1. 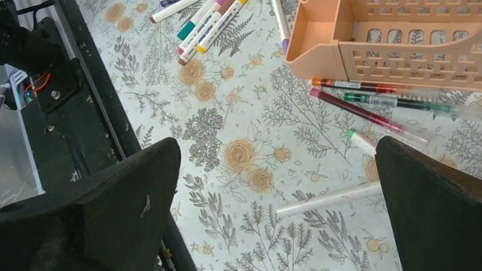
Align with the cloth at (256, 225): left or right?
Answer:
left
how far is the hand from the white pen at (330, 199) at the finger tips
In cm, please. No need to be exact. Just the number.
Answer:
23
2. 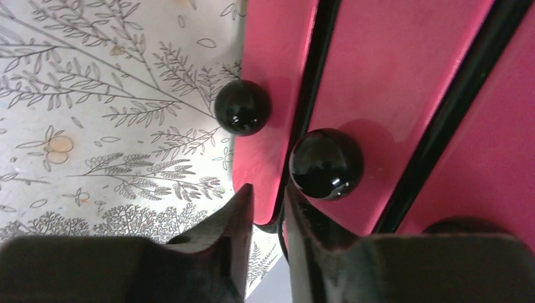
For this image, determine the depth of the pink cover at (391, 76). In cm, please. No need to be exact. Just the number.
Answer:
10
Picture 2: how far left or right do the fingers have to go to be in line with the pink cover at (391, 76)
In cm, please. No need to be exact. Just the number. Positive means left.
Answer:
-4
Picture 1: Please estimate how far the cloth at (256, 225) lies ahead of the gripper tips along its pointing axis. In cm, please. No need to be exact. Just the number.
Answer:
6
